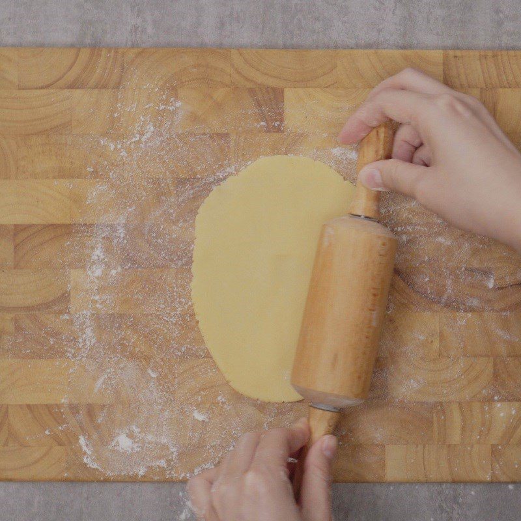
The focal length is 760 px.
[INFO] size winner the pale yellow dough seen at 262,267 or the rolling pin handle seen at 366,156: The pale yellow dough.
[INFO] the wooden rolling pin seen at 346,306 est. width: 6.1cm.
[INFO] the wooden rolling pin seen at 346,306 actual length: 31.0cm.
[INFO] width across the rolling pin handle seen at 366,156: 2.8cm.
[INFO] point-to-point distance the pale yellow dough seen at 262,267–the rolling pin handle seen at 366,156: 13.3cm.
